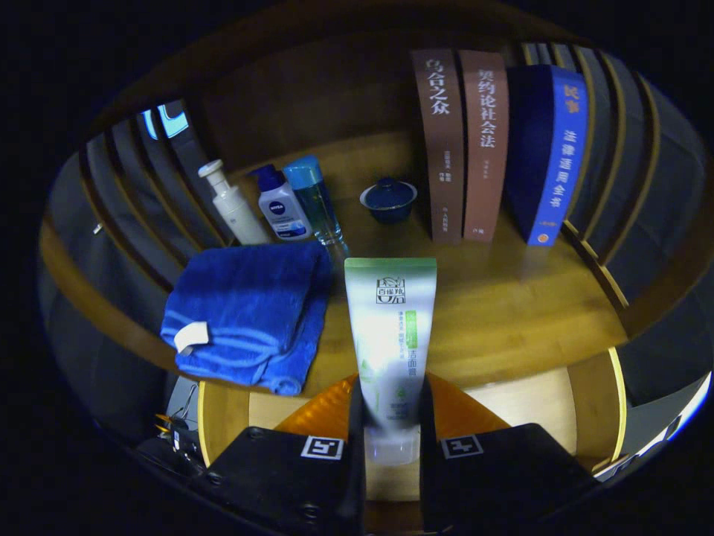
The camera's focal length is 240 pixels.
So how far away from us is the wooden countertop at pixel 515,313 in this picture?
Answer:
19.9 cm
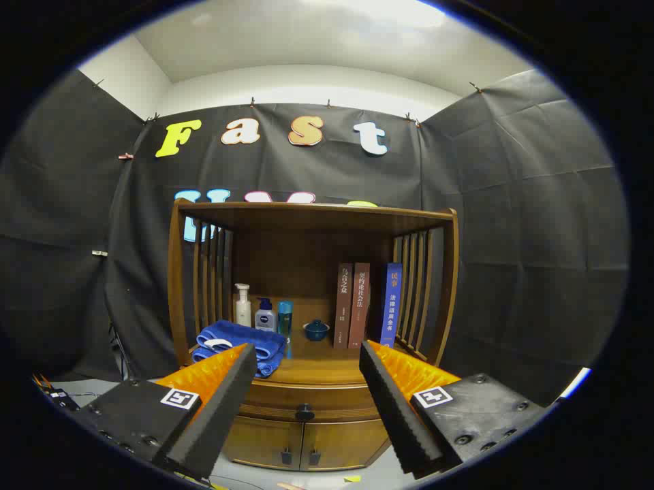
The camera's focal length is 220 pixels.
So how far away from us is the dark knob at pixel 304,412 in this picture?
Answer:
31.6 cm
